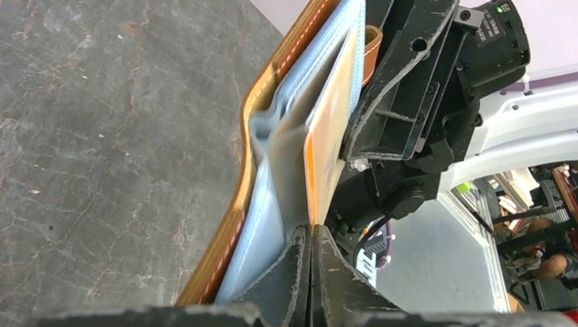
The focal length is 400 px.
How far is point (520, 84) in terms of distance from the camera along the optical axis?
13.80 inches

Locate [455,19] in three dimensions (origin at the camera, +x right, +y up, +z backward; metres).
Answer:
(0.097, 0.083, -0.227)

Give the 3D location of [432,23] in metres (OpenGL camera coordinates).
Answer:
(0.077, 0.074, -0.209)

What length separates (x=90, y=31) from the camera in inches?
14.96

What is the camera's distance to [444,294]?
628 millimetres

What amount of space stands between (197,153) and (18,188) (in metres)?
0.157

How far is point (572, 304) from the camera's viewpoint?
135.49 inches

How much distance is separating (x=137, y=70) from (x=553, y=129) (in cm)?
41.3

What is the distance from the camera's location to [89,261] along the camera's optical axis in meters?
0.278

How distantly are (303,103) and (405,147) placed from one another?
140mm

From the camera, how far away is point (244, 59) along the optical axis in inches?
21.36

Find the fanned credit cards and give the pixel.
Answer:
[325,137]

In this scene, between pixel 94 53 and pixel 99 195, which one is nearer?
pixel 99 195

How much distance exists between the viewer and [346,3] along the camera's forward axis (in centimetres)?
12.4

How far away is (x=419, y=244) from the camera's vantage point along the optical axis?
2.123 ft

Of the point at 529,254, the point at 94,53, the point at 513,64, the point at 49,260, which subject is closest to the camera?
the point at 49,260

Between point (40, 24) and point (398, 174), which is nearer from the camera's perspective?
point (40, 24)

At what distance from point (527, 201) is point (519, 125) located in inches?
46.51
